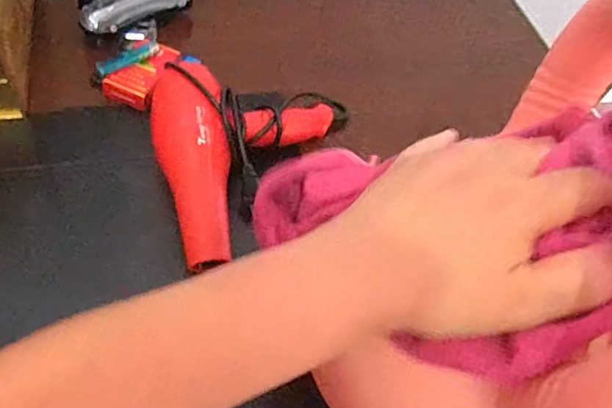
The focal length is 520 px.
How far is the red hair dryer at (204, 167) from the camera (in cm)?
53.0
